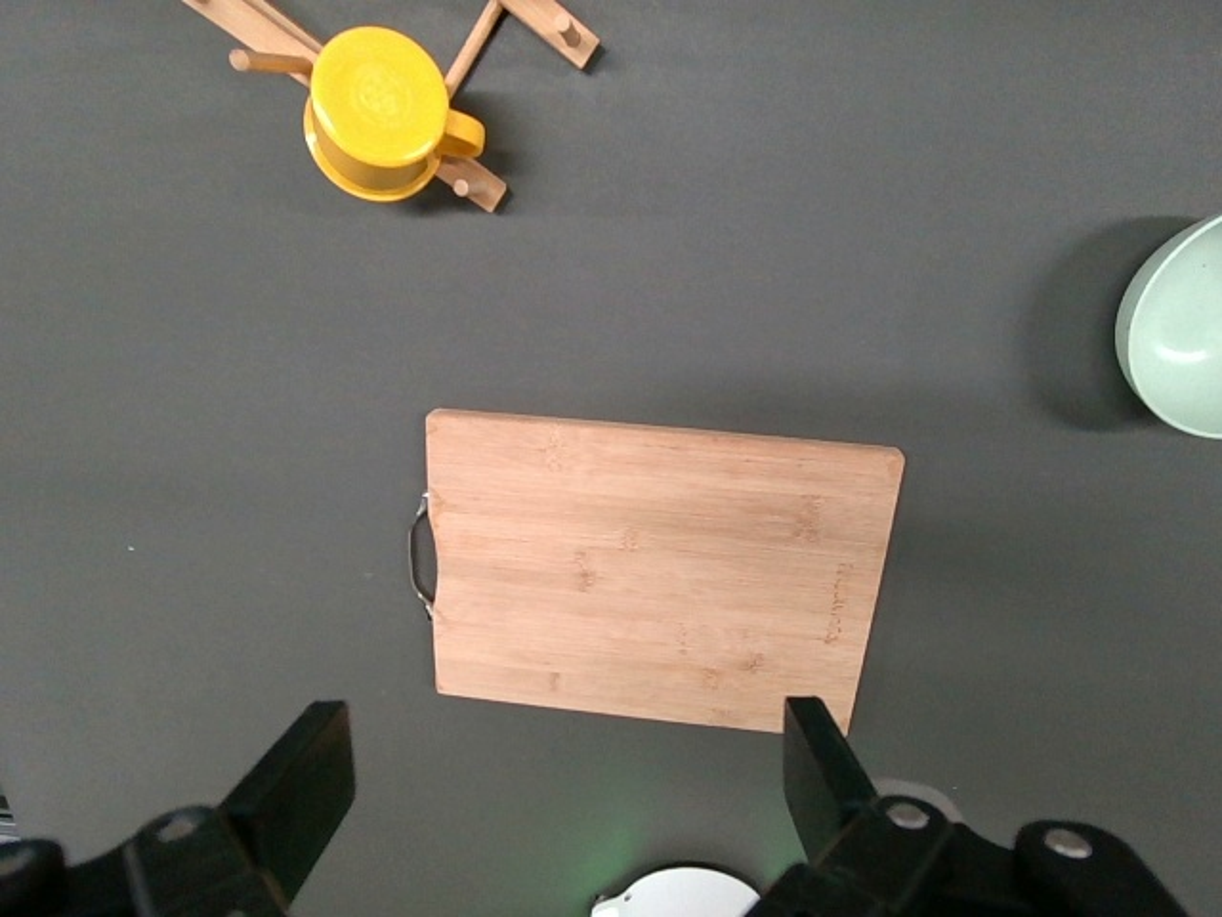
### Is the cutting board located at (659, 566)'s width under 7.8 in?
Nope.

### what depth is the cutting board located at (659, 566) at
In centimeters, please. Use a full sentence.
Seen from the camera, the cutting board located at (659, 566) lies at a depth of 54.0 cm.

